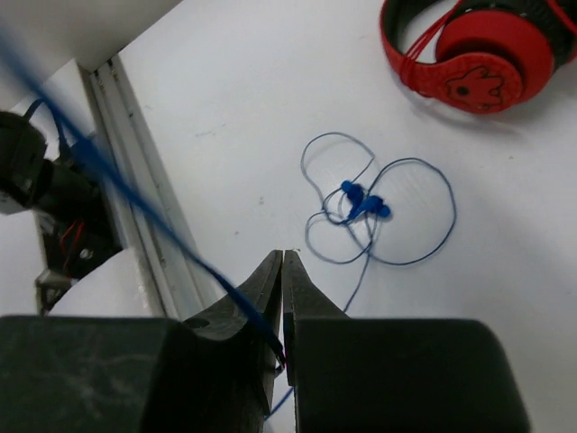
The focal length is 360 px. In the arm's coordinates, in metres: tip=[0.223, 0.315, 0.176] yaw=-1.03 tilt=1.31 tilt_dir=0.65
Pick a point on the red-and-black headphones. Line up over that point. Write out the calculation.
Red-and-black headphones: pixel (499, 50)
Going straight down, the gripper lands at: (360, 313)
Gap right in the picture: about 0.125 m
Gap up in the picture: about 0.159 m
Picture right, in the arm's axes = (cos(yaw), sin(yaw)) = (cos(-1.03), sin(-1.03)) = (0.515, -0.857)
Picture up, in the arm's axes = (-sin(yaw), cos(yaw)) = (0.857, 0.515)
Move = gap right * picture right + gap up * picture up = 0.125 * (0.515, -0.857) + 0.159 * (0.857, 0.515) = (0.201, -0.025) m
Goal = tip + move = (0.223, 0.315) + (0.201, -0.025) = (0.424, 0.290) m
Length of the move = sqrt(0.201^2 + (-0.025)^2) = 0.203 m
Already lined up (within 0.02 m)? 0.203 >= 0.02, so no
